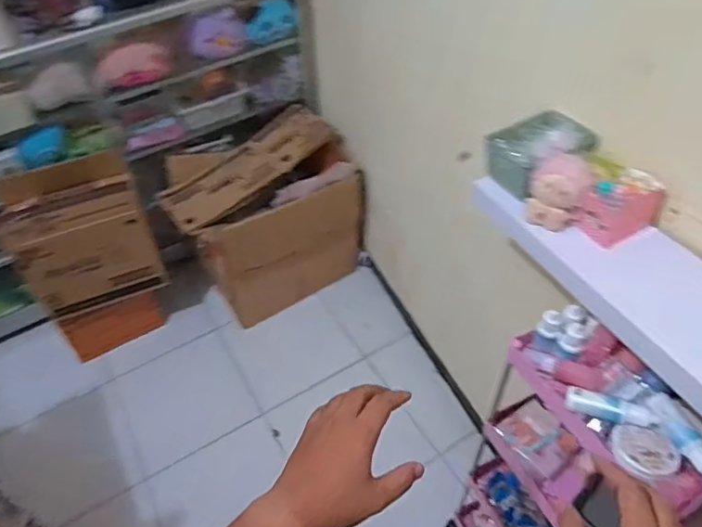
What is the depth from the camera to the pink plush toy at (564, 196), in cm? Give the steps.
Edge pixels: (576, 154), (538, 226)
Actual size across the line of sight ≈ 12.2 cm
Apparent size = √((576 − 538)² + (226 − 154)²) = 81 px
Focal length ≈ 530 px
Depth = focal length × actual size / apparent size = 530 × 12.2 / 81 = 79.8 cm
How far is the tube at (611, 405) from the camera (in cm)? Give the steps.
Edge pixels: (565, 397), (657, 422)
Actual size across the line of sight ≈ 13.3 cm
Apparent size = √((657 − 565)² + (422 − 397)²) = 95 px
Depth = focal length × actual size / apparent size = 530 × 13.3 / 95 = 74.2 cm
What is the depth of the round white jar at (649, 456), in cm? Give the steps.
Edge pixels: (609, 433), (680, 471)
Actual size across the line of sight ≈ 10.9 cm
Apparent size = √((680 − 609)² + (471 − 433)²) = 81 px
Depth = focal length × actual size / apparent size = 530 × 10.9 / 81 = 71.3 cm
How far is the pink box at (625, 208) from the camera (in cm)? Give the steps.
Edge pixels: (577, 208), (662, 208)
Actual size across the line of sight ≈ 12.3 cm
Apparent size = 662 − 577 = 85 px
Depth = focal length × actual size / apparent size = 530 × 12.3 / 85 = 76.7 cm
